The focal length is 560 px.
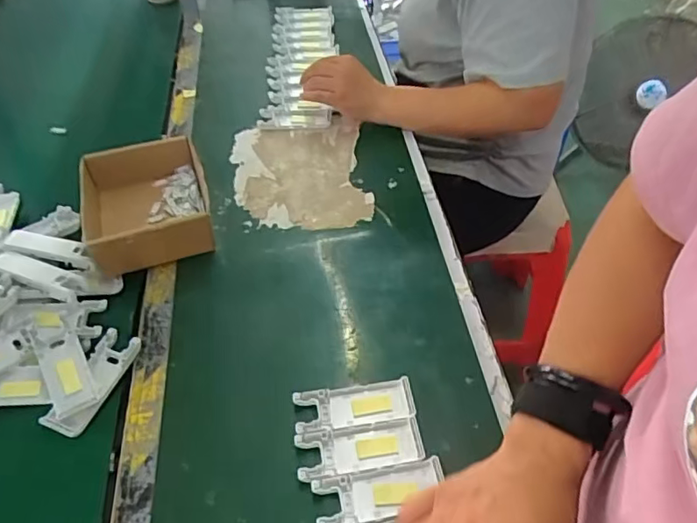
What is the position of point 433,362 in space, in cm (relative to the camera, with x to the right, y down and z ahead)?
(8.1, 9.7, 53.2)

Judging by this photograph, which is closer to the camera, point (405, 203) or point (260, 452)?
point (260, 452)

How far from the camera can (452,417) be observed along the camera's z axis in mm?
491

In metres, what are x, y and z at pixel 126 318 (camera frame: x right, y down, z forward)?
(-0.235, 0.060, 0.590)

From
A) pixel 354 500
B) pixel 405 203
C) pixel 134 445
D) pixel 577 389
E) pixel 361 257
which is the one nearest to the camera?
pixel 577 389

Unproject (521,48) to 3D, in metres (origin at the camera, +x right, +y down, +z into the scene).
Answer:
(0.215, -0.265, 0.695)

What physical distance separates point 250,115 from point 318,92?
0.389 feet

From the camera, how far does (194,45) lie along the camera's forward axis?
1.065 m

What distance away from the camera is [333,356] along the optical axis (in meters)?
0.550

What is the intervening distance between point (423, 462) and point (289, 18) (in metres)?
0.915

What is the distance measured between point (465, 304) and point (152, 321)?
1.095ft

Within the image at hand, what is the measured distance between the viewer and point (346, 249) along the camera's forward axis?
645 mm

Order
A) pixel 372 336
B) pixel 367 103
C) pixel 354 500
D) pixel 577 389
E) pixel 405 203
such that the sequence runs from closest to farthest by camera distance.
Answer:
1. pixel 577 389
2. pixel 354 500
3. pixel 372 336
4. pixel 405 203
5. pixel 367 103

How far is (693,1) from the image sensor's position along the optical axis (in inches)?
83.67

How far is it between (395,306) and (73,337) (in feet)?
1.075

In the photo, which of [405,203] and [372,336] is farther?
[405,203]

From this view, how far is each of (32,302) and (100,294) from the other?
6.6cm

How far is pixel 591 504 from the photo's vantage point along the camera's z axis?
0.380 meters

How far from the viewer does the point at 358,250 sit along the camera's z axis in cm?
64.1

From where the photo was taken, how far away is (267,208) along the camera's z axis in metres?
0.707

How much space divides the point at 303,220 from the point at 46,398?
33.2cm

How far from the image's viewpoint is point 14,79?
5.402ft

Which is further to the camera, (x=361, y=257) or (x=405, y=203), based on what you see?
(x=405, y=203)
